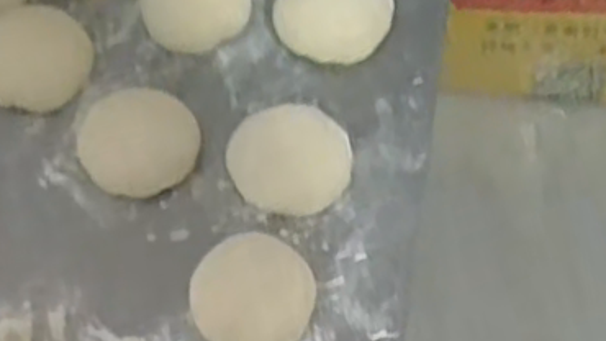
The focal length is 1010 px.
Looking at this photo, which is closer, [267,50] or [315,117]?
[315,117]

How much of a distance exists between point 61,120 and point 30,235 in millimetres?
75

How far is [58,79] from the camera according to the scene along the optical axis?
61.4cm

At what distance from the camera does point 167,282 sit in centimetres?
56.5

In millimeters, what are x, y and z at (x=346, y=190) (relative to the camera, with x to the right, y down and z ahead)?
(25, 12, 585)

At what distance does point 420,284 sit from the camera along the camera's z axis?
1.333 meters

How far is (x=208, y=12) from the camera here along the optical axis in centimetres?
62.8

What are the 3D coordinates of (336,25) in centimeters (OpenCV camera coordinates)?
(2.0, -8.7, 61.3)

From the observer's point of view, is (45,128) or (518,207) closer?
(45,128)

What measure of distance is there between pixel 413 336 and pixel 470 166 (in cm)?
30.9

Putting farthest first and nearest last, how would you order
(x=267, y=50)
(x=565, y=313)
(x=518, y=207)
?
(x=518, y=207)
(x=565, y=313)
(x=267, y=50)

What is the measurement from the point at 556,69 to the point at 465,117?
14.2cm

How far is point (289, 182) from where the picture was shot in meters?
0.578

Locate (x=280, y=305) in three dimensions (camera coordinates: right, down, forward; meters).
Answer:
(-0.012, 0.072, 0.533)

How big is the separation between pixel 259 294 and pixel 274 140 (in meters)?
0.095

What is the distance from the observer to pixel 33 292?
1.863 ft

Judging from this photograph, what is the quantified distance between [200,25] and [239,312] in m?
0.194

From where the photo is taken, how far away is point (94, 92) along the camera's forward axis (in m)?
0.623

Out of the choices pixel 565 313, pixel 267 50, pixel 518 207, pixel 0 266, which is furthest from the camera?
pixel 518 207

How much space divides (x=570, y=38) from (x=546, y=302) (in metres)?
0.360

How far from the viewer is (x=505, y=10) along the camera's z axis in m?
1.360

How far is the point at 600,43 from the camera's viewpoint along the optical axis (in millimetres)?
1403

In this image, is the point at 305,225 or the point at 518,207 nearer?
the point at 305,225
